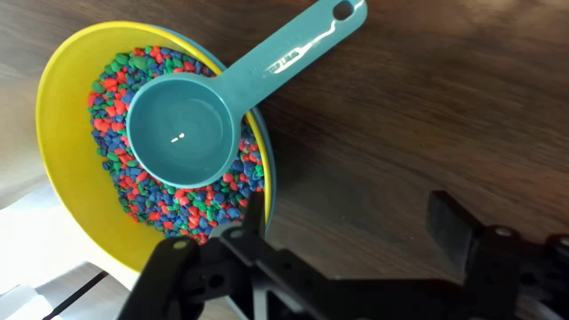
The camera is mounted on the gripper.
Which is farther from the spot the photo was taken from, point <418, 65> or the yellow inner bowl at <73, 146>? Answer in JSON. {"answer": "yellow inner bowl at <73, 146>"}
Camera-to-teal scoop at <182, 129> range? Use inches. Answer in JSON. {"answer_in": 7.2}
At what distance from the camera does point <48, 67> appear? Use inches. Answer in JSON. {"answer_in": 7.9}
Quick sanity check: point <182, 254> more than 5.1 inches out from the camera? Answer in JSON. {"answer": false}
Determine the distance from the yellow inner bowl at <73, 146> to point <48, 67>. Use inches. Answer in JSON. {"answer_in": 2.5}
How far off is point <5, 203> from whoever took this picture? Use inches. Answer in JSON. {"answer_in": 10.5}
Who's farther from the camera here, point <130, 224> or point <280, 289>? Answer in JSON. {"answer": "point <130, 224>"}
